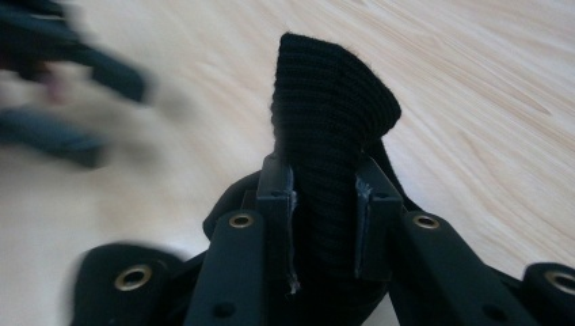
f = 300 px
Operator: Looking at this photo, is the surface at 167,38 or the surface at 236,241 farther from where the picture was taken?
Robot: the surface at 167,38
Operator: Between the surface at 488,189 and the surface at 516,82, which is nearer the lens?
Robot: the surface at 488,189
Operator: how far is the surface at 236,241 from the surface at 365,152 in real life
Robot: about 5.1 cm
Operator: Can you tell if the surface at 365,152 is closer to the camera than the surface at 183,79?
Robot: yes
